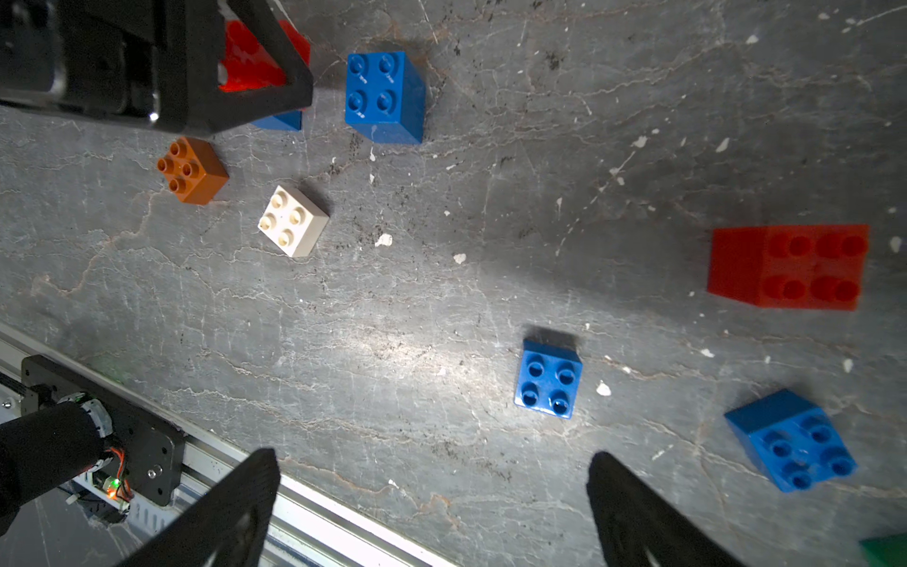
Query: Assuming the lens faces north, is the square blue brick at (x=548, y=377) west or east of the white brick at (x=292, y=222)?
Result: East
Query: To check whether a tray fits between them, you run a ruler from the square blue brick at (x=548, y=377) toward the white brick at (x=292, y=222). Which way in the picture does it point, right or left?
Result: Left
